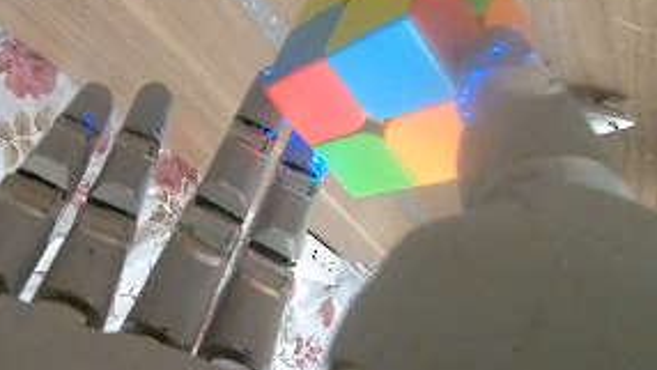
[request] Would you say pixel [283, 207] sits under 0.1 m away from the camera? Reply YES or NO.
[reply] NO.
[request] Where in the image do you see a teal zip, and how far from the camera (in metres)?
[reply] Not in view.
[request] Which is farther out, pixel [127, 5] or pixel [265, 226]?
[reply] pixel [127, 5]
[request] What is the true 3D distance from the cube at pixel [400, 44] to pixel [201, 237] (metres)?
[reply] 0.060
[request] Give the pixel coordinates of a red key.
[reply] Red key not found.
